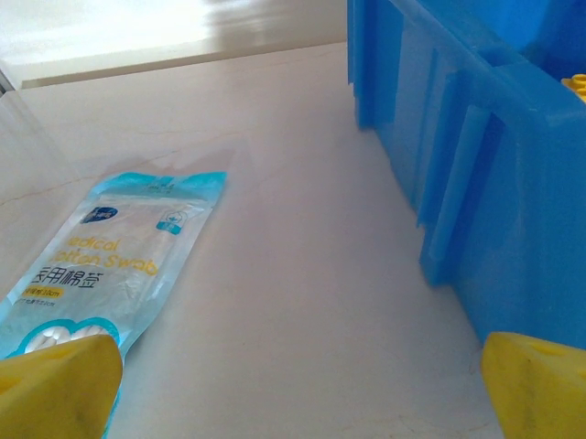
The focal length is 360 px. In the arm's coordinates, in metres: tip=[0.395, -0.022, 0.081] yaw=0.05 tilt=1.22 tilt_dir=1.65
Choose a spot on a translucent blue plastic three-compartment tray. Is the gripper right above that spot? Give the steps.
Translucent blue plastic three-compartment tray: at (464, 101)
Where the gripper would land: (314, 425)
Gap right in the picture ≈ 0.057 m
Gap up in the picture ≈ 0.068 m
Picture right, in the arm's axes = (cos(yaw), sin(yaw)) = (cos(0.05), sin(0.05)) = (0.999, 0.050)
Picture up, in the arm's axes = (-sin(yaw), cos(yaw)) = (-0.050, 0.999)
Move = gap right * picture right + gap up * picture up = 0.057 * (0.999, 0.050) + 0.068 * (-0.050, 0.999) = (0.054, 0.071) m
Goal = tip + move = (0.395, -0.022) + (0.054, 0.071) = (0.449, 0.049) m
Length of the move = sqrt(0.054^2 + 0.071^2) = 0.089 m
Lined up (within 0.02 m)? 0.089 >= 0.02, so no
